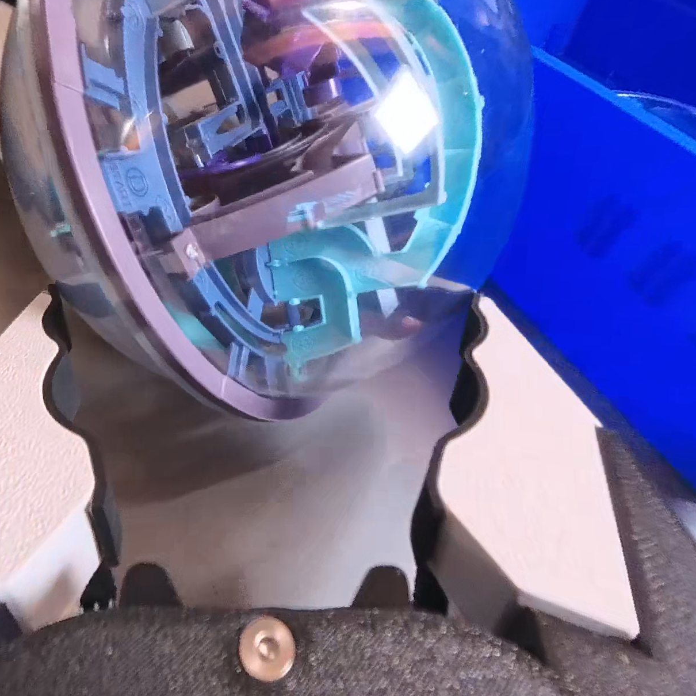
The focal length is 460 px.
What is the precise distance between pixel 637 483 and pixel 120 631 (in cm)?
7.8

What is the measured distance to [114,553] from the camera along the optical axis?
7.3cm

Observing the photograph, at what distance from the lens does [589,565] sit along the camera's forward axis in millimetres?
70

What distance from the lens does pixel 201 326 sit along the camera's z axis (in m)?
0.098

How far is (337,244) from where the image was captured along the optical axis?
0.343 feet

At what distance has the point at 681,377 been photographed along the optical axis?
0.174 m

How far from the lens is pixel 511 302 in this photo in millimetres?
233

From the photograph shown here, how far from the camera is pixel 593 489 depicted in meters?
0.080

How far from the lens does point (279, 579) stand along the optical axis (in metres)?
0.159

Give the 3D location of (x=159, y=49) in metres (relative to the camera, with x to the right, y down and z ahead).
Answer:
(-0.039, -0.061, 0.086)

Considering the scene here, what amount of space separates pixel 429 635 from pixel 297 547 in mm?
120

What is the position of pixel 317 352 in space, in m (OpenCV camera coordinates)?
(-0.009, 0.001, 0.115)

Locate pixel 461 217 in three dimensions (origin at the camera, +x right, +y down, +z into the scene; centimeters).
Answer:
(2.5, -3.2, 11.6)

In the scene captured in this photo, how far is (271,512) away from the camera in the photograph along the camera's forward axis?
0.170 meters
